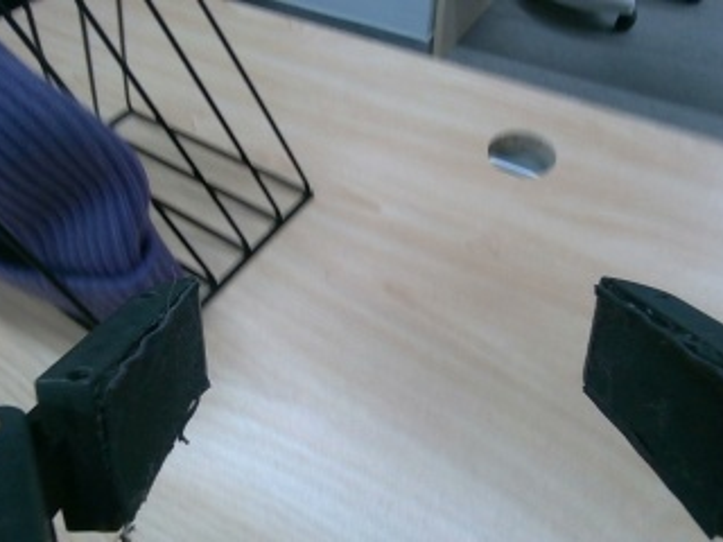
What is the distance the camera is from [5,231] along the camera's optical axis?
21.4 centimetres

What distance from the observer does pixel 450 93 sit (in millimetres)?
411

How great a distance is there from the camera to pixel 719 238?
314 mm

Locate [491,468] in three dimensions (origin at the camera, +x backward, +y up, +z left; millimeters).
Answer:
(-232, -94, -61)

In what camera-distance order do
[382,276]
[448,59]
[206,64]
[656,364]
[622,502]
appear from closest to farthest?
[656,364], [622,502], [382,276], [206,64], [448,59]

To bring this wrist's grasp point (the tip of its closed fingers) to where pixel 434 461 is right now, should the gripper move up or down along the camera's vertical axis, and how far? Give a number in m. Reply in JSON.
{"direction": "down", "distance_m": 0.083}

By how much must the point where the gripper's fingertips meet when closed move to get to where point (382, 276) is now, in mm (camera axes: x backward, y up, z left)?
(-188, 5, -6)

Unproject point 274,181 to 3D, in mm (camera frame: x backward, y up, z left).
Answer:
(-350, 64, 62)

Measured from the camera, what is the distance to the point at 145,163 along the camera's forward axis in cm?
36.5

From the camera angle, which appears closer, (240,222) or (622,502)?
(622,502)

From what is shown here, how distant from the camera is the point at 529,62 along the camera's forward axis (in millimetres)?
1473

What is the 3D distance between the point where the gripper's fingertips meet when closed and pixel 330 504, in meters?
0.149

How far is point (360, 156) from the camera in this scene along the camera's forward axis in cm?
36.5

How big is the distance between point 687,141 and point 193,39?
44.1 centimetres

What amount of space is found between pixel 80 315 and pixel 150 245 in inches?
2.33

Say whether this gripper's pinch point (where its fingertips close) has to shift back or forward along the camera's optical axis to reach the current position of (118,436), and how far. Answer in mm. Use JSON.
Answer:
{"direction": "back", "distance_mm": 47}

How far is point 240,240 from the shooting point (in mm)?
317

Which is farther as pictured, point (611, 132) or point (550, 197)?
point (611, 132)

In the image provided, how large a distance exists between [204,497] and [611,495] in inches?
7.37

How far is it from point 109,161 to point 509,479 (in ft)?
0.743

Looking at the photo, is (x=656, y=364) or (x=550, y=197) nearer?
(x=656, y=364)

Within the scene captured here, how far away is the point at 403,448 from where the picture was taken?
0.781ft

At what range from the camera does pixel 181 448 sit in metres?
0.238

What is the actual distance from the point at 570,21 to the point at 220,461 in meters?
1.811

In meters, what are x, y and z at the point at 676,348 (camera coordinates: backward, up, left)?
(-0.073, -0.012, -0.047)

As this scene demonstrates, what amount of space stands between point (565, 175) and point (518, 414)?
186 mm

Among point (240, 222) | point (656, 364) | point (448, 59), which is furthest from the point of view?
point (448, 59)
